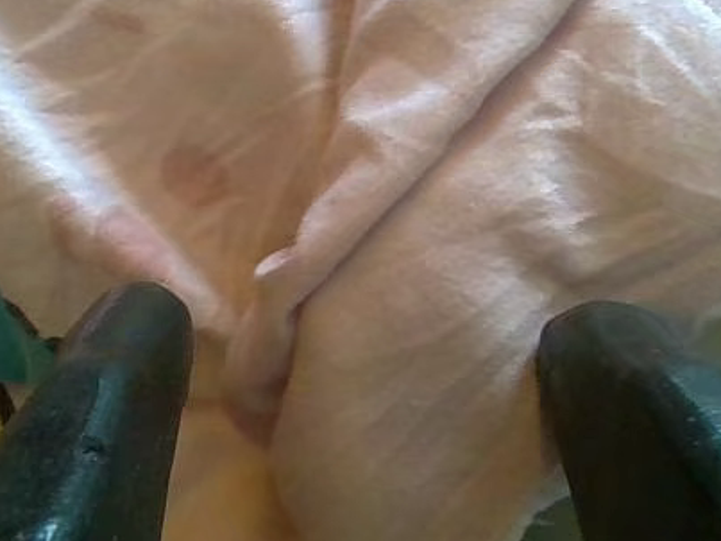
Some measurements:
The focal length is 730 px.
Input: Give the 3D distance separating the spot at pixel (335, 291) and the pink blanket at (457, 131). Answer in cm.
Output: 2.9
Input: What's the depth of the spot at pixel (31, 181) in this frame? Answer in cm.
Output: 13.9
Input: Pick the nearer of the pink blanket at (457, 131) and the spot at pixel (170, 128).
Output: pink blanket at (457, 131)
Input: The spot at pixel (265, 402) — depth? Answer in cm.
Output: 11.9
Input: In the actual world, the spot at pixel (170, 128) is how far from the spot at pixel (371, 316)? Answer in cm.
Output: 6.5
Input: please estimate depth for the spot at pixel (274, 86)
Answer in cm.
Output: 13.4
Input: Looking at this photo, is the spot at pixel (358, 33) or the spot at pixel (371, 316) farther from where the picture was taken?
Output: spot at pixel (358, 33)
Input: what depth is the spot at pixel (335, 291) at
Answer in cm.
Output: 10.3
